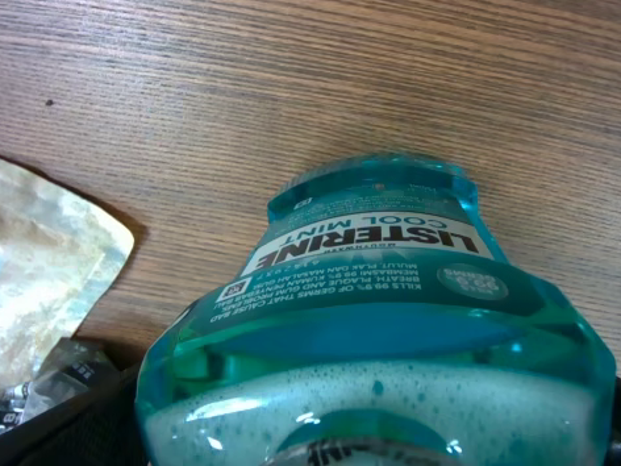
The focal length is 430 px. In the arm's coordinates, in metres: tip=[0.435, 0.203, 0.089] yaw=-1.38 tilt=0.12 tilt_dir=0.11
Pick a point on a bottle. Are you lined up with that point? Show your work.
Bottle: at (382, 349)
Going straight down, the gripper lands at: (367, 236)
Gap right in the picture ≈ 0.002 m
Gap up in the picture ≈ 0.028 m (measured parallel to the ground, though from here the point appears below the landing spot)
Picture right, in the arm's axes = (cos(yaw), sin(yaw)) = (cos(-1.38), sin(-1.38)) = (0.190, -0.982)
Picture up, in the arm's axes = (-sin(yaw), cos(yaw)) = (0.982, 0.190)
Move = gap right × picture right + gap up × picture up = 0.002 × (0.190, -0.982) + 0.028 × (0.982, 0.190) = (0.028, 0.003) m
New position = tip + move = (0.435, 0.203) + (0.028, 0.003) = (0.463, 0.206) m
Length of the move = √(0.028² + 0.003²) = 0.028 m
Lined up (within 0.02 m)? 0.028 ≥ 0.02, so no
